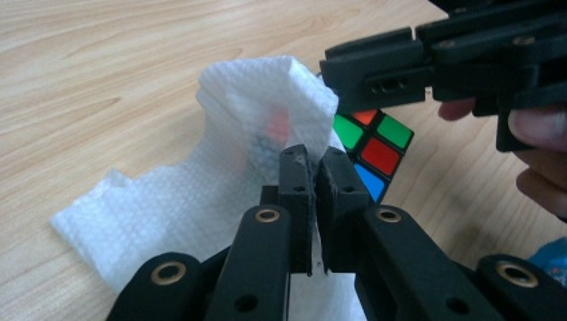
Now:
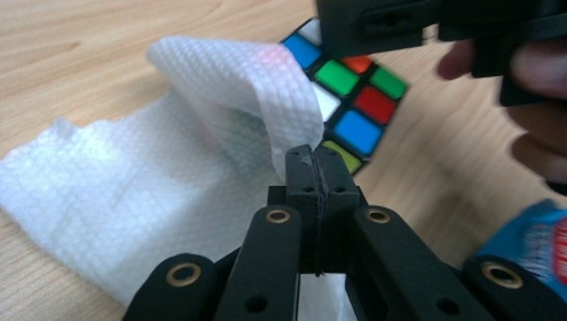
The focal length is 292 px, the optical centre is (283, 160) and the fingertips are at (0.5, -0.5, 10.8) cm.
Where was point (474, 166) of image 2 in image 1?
[489, 200]
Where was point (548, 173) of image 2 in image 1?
[559, 210]
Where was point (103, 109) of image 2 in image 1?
[141, 158]
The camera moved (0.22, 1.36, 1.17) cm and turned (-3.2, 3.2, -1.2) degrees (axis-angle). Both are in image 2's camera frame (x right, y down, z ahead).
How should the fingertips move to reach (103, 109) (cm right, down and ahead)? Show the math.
Same point in image 1: (141, 158)
Lens distortion: small
Corrected for the turn = (141, 158) rotated by (3.2, -3.2, 1.2) degrees = (120, 138)
Disparity in y = 138 - 109 = 29 px
Pixels from centre = 138 - 160 = -22 px
Depth = (focal length × move down - pixels from centre × move ahead) / disparity = (292 × 1.36 - (-22) × 1.17) / 29 = (397.12 - (-25.74)) / 29 = 422.86 / 29 = 14.6 cm
Right of the camera = (x - centre x) × depth / focal length = (103 - 283) × 14.6 / 292 = -9.0 cm
Down from the camera = (y - centre y) × depth / focal length = (109 - 160) × 14.6 / 292 = -2.6 cm
Offset = (right, down, depth) - fingertips = (-9.0, -2.6, 14.6) - (0.5, -0.5, 10.8) = (-9.5, -2.1, 3.8) cm
Between the fingers? no
